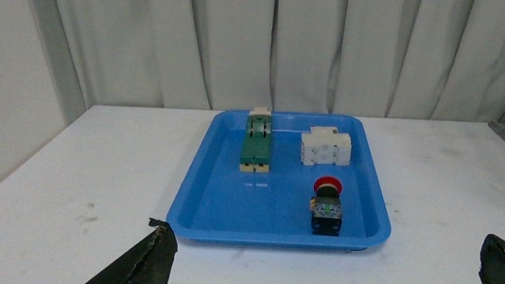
Is the blue tray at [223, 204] within a radius of 32 centimeters around the gripper fingertips? Reply YES or NO. NO
